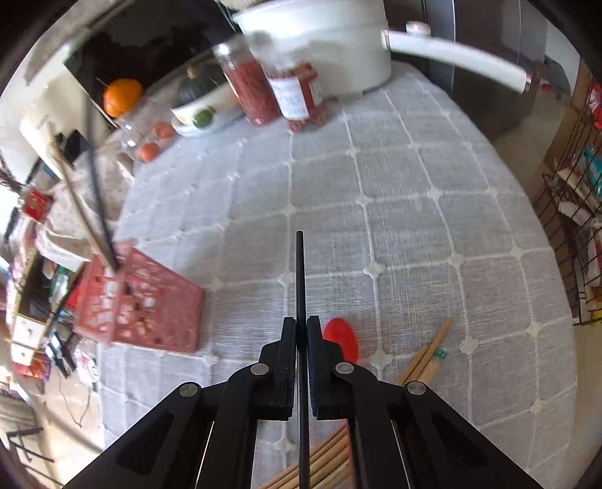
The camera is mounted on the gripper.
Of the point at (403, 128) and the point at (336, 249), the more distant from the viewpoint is the point at (403, 128).
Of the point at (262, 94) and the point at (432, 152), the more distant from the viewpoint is the point at (262, 94).
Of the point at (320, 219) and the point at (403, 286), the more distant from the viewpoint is the point at (320, 219).
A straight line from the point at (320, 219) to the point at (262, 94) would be 0.206 m long.
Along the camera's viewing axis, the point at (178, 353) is 0.194 m out.
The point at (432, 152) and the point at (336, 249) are 0.159 m apart.
